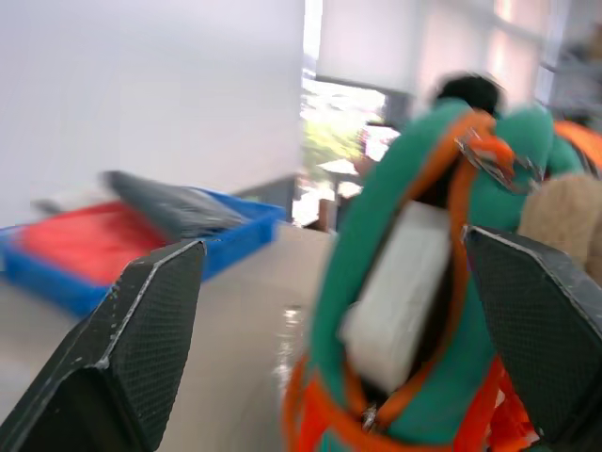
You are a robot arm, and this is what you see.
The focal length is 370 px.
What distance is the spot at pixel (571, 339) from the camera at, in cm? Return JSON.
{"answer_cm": 6.2}
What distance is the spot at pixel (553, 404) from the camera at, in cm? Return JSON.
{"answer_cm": 6.7}
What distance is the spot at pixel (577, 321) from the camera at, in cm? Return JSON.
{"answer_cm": 6.1}
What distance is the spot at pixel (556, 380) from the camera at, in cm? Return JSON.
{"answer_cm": 6.6}
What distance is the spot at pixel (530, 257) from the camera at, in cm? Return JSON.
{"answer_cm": 7.4}
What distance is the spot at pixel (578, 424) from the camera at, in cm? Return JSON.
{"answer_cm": 6.3}
